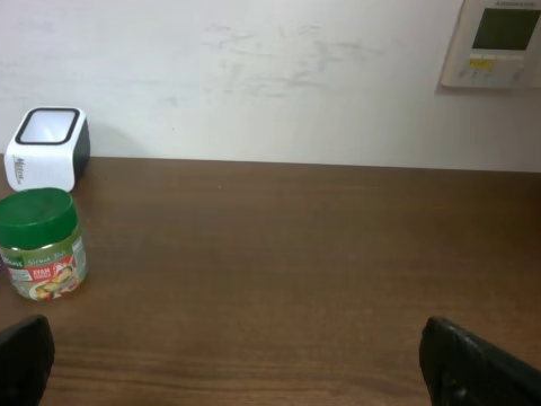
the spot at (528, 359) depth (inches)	13
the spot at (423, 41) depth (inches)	22
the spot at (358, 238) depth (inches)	18
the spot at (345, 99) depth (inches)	24
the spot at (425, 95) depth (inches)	24
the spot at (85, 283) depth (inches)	13
